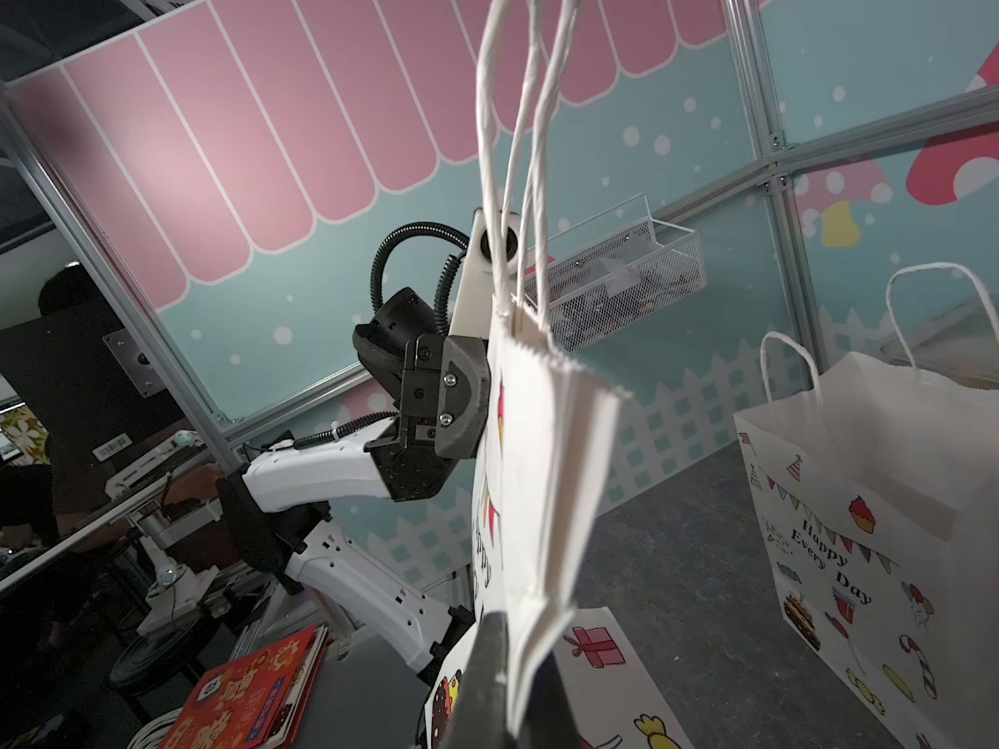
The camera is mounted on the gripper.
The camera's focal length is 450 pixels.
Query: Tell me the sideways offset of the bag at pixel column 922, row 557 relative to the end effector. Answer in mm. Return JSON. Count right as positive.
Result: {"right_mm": 258}
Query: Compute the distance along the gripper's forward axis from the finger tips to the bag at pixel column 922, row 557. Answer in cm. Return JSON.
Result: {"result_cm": 15.1}
